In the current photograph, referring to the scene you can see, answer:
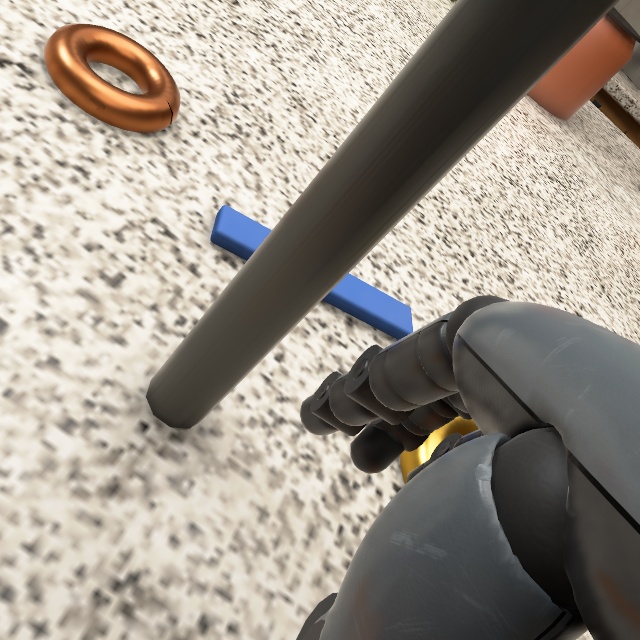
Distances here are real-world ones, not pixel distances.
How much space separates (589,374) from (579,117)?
1443mm

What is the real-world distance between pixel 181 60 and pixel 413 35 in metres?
0.561

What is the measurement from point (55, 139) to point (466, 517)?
1.136 feet

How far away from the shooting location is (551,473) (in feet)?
0.261

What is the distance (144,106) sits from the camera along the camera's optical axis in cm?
39.1

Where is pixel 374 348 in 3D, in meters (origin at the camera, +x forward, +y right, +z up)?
(0.176, 0.016, -0.008)

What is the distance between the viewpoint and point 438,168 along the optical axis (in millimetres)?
184

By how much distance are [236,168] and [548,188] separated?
59.9cm

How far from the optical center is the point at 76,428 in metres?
0.260

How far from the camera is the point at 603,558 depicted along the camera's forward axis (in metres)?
0.066

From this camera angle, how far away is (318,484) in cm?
32.0

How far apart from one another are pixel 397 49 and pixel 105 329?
27.41 inches

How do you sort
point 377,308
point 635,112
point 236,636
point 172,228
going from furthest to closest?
point 635,112, point 377,308, point 172,228, point 236,636

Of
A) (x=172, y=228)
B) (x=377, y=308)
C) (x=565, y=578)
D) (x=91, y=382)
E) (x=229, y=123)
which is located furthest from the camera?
(x=229, y=123)

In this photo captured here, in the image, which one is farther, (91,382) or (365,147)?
(91,382)

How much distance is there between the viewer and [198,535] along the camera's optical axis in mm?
265

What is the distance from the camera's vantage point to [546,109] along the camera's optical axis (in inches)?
46.01

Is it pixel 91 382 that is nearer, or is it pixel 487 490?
pixel 487 490

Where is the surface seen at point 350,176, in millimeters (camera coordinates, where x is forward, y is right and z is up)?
(191, 10, 45)

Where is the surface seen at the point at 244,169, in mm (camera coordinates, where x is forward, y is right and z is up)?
(449, -56, 111)

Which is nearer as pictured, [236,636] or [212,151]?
[236,636]

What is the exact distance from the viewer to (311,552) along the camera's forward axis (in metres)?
0.294

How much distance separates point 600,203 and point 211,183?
0.817 meters
